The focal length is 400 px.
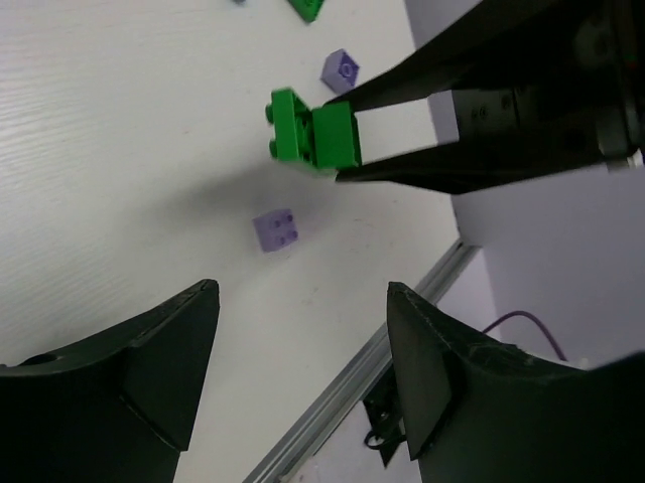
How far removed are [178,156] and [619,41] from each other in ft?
0.908

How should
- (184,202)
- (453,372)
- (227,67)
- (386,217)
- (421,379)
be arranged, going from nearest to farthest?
(453,372) < (421,379) < (184,202) < (227,67) < (386,217)

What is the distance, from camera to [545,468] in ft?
0.169

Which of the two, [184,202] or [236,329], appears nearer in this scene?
[184,202]

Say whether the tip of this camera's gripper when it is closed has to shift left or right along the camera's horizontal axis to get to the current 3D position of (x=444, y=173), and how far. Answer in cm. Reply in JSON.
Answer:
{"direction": "right", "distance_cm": 6.5}

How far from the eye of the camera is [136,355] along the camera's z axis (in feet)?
0.275

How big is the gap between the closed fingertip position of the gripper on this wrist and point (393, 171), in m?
0.081

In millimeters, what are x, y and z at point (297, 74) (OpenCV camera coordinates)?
(-17, -174, 401)

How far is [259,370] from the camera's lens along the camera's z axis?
37.1 centimetres

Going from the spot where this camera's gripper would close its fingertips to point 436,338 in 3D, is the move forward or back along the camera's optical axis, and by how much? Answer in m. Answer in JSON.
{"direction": "back", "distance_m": 0.060}

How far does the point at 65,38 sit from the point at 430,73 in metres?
0.236

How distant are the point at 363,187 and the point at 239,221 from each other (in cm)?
18.5

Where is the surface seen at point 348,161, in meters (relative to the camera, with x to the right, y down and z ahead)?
(0.016, -0.041, 0.194)

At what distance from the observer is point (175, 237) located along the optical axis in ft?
1.022

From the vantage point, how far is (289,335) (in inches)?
15.65

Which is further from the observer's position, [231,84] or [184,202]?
[231,84]

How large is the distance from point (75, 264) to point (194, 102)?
6.09 inches

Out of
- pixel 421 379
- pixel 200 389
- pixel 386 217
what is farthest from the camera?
pixel 386 217

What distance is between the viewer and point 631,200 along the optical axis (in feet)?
1.779

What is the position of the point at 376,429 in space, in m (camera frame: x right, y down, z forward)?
(0.077, 0.230, 0.492)

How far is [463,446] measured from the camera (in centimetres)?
7.2

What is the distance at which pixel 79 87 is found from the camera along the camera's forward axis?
0.261 metres

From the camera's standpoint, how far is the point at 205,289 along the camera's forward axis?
0.134 m

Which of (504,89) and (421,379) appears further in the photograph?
(504,89)

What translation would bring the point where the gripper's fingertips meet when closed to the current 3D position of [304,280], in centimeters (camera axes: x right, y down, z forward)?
(-0.5, 2.0, 26.2)

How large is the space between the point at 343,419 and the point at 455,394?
1.349ft

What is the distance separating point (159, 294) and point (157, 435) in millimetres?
223
